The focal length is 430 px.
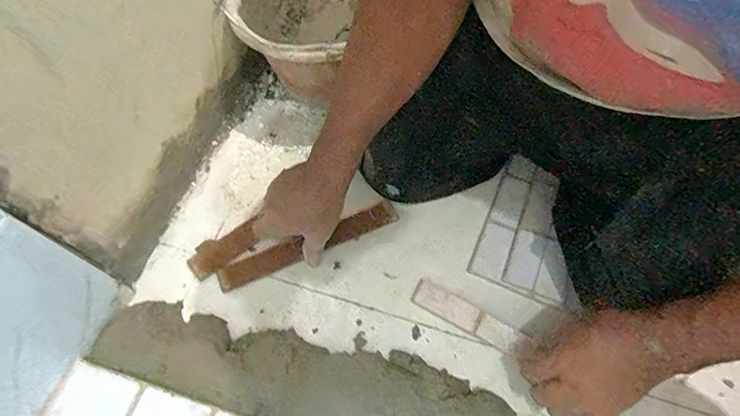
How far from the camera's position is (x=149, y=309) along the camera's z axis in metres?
0.513

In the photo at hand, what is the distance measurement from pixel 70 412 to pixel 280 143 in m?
0.415

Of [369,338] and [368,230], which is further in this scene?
[368,230]

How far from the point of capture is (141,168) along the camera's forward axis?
1.741 feet

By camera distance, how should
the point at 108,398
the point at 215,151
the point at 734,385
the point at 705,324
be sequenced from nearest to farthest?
the point at 705,324, the point at 108,398, the point at 734,385, the point at 215,151

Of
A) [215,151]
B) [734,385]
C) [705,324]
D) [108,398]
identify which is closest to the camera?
[705,324]

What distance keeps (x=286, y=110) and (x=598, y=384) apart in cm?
55.3

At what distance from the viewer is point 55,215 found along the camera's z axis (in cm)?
41.8

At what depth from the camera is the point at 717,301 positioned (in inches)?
14.28

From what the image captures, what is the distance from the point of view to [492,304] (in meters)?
0.535

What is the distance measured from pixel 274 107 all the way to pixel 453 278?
15.21 inches

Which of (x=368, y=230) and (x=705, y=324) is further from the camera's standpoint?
(x=368, y=230)

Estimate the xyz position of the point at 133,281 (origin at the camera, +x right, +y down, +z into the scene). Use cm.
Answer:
(-30.0, 9.3, 54.5)

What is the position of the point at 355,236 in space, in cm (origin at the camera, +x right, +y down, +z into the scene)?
(-2.0, 3.9, 58.4)

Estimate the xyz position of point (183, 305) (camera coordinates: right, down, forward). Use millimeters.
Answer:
(-232, 121, 535)

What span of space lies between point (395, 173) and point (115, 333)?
38.0 cm

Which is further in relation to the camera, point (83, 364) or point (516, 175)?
point (516, 175)

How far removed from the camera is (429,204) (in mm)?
598

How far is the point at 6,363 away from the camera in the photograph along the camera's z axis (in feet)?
1.277

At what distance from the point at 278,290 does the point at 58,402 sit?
0.254 m

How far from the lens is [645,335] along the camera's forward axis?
1.296 ft

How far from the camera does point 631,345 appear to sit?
40.0 centimetres

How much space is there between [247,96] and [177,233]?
0.809ft
